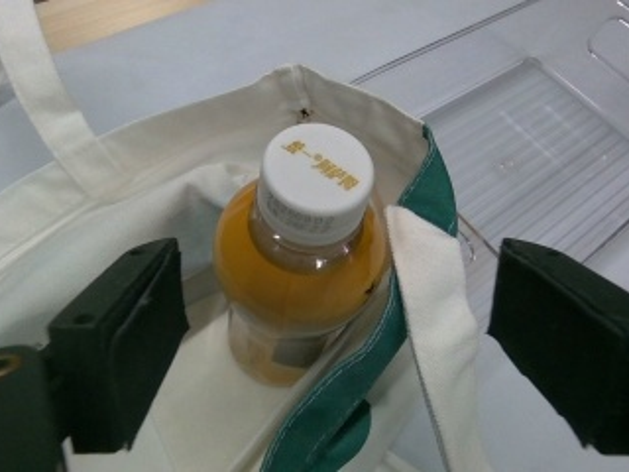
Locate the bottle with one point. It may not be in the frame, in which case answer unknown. (301, 266)
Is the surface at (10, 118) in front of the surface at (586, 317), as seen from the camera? no
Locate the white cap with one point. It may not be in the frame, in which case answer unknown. (317, 176)
